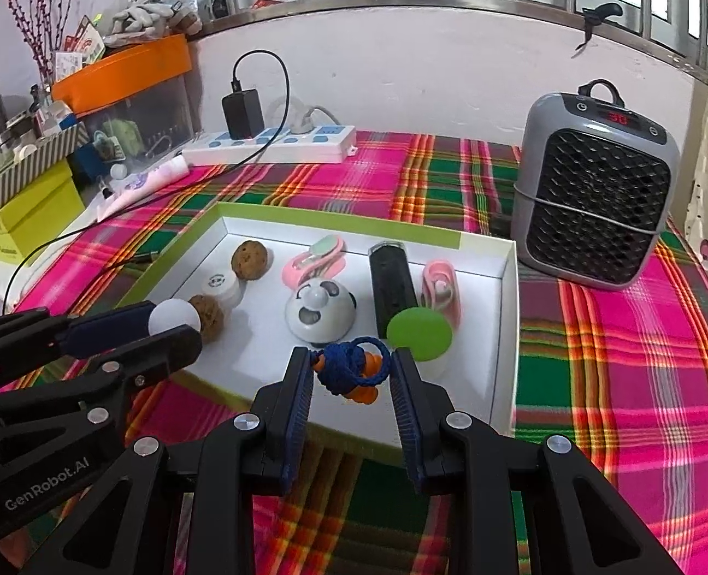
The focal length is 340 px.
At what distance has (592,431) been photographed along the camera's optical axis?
14.0 cm

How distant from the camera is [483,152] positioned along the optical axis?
1.290ft

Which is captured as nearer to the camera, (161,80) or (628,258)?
(628,258)

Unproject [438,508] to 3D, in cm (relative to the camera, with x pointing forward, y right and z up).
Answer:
(12.9, 3.9, -10.3)

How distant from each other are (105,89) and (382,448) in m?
0.567

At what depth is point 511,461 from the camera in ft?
0.220

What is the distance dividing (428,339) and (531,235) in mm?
115

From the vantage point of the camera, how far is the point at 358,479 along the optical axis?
143 mm

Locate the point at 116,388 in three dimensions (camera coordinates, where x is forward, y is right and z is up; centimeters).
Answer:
(8.9, -7.9, -3.5)

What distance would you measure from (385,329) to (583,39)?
1.655 feet

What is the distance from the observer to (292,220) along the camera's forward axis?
0.828 feet

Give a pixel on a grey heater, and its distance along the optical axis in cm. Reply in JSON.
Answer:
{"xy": [594, 191], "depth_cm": 16.5}

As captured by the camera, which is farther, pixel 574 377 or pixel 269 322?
pixel 269 322

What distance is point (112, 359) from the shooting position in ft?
0.326

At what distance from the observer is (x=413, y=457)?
75 millimetres

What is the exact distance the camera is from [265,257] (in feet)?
0.779

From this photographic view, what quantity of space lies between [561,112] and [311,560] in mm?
271

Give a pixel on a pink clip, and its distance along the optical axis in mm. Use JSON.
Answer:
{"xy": [441, 289], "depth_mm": 204}

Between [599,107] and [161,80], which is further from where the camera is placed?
[161,80]
